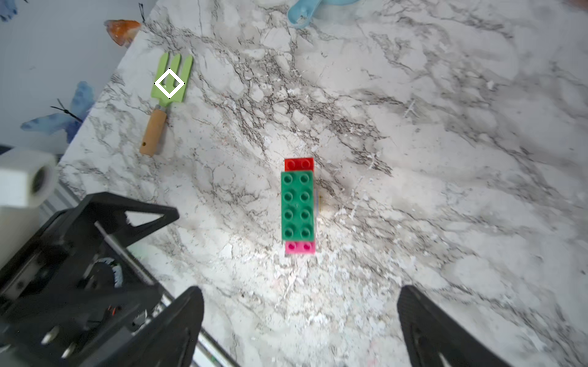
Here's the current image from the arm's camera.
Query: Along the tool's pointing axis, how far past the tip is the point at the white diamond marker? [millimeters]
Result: Roughly 360 mm.
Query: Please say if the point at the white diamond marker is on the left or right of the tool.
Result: Left.
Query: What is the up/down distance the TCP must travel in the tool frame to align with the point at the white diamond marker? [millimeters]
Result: 71 mm up.
